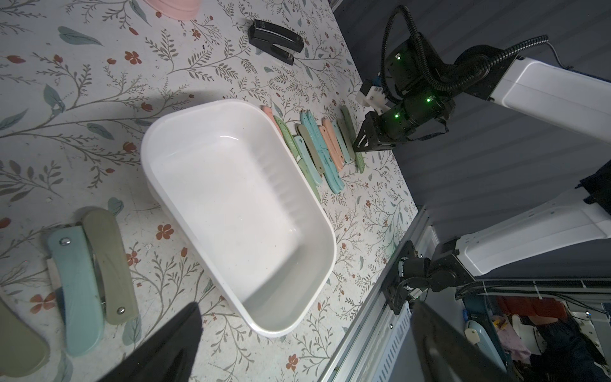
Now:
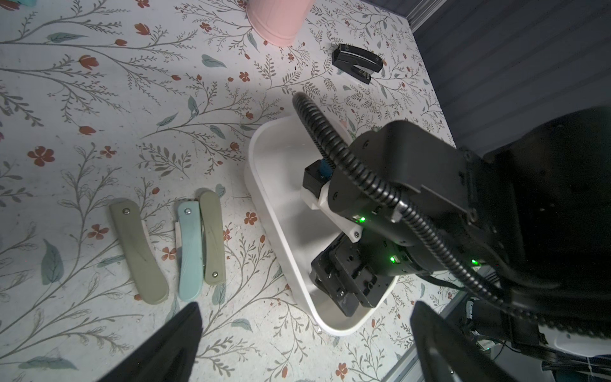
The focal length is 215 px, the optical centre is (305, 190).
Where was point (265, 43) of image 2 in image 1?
[159, 15]
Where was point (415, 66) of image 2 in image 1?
[337, 46]
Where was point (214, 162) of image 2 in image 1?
[100, 171]
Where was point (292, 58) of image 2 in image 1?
[198, 34]
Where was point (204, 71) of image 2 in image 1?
[66, 49]
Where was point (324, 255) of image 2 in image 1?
moved
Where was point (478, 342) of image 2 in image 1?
[410, 293]
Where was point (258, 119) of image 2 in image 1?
[160, 111]
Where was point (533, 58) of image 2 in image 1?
[433, 39]
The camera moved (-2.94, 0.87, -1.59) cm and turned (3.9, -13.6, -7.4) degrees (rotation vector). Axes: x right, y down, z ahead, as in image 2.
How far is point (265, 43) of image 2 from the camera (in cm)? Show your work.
Match in image 1: (159, 15)
Lens distortion: small, but non-square pixels can throw off triangulation
Estimated depth ~ 36.3 cm
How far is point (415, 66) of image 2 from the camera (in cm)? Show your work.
Match in image 1: (337, 46)
Lens distortion: small, but non-square pixels can throw off triangulation
Estimated depth ~ 63.1 cm
